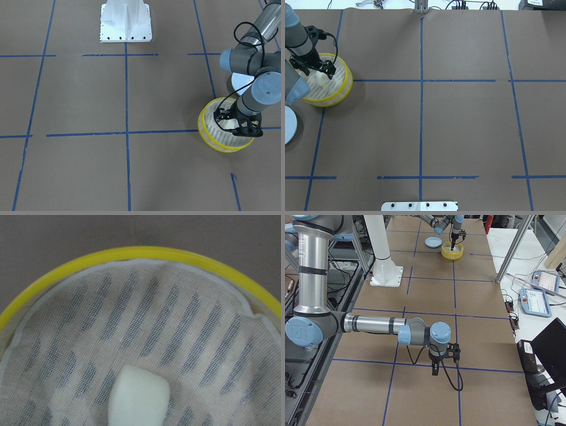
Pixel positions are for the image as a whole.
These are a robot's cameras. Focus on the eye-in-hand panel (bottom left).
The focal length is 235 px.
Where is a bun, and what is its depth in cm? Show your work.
Pixel: (138, 401)
Edge pixels: (109, 395), (169, 395)
Size in the image = 169 − 109 = 60 px
Physical size ≈ 3.9 cm
Distance from the camera = focal length × physical size ÷ size in the image = 235 × 3.9 ÷ 60 = 15.3 cm
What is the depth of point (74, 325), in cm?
16.9
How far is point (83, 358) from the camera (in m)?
0.173
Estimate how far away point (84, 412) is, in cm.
17.6
